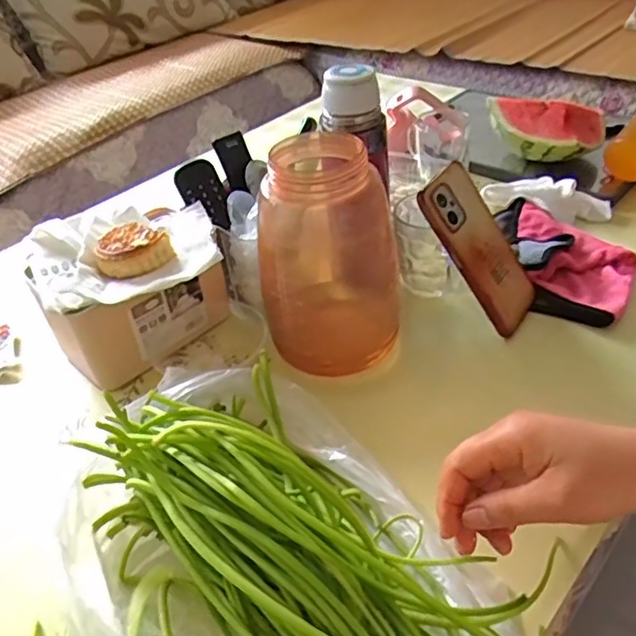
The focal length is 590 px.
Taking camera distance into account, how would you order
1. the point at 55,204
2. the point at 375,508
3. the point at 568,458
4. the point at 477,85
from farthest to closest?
1. the point at 477,85
2. the point at 55,204
3. the point at 375,508
4. the point at 568,458

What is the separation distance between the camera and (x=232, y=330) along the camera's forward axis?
1.998 feet

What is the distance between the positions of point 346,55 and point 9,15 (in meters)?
0.971

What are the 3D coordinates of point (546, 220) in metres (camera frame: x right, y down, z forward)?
(0.258, -0.110, 0.668)

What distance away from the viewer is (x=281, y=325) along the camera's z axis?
52.2cm

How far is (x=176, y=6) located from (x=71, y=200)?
0.861 meters

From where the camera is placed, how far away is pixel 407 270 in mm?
612

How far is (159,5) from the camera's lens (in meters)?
1.764

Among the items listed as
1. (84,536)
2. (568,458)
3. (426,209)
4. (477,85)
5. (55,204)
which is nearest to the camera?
(568,458)

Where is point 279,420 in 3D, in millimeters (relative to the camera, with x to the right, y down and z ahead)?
(-30, 82, 473)

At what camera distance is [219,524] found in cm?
36.0

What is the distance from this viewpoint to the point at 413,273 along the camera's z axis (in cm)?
60.7

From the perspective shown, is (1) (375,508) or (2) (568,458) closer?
(2) (568,458)

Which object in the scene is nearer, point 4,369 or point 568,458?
point 568,458

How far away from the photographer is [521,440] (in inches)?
13.21

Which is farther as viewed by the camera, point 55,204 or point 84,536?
point 55,204

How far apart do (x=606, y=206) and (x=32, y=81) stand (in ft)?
5.034

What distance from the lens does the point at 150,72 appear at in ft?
5.162

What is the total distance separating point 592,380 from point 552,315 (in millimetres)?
74

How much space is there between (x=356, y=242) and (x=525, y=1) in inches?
72.48

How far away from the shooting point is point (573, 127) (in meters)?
0.768

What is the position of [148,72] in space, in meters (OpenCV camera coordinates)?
(-0.450, -0.650, 1.573)

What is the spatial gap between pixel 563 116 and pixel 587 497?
0.595 metres
